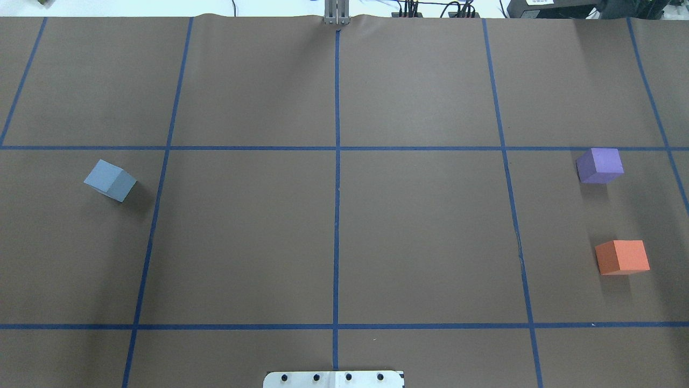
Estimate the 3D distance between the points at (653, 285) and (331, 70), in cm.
87.7
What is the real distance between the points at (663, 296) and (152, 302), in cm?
106.1
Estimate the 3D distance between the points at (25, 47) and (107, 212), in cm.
54.9
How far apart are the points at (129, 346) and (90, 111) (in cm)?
57.4
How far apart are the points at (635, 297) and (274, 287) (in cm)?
75.8
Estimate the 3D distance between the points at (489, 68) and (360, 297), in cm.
67.4
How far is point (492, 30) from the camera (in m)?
1.033
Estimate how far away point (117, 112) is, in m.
0.931
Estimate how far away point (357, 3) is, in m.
1.201
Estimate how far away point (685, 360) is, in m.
0.748
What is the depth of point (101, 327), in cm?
74.9
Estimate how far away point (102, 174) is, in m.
0.799
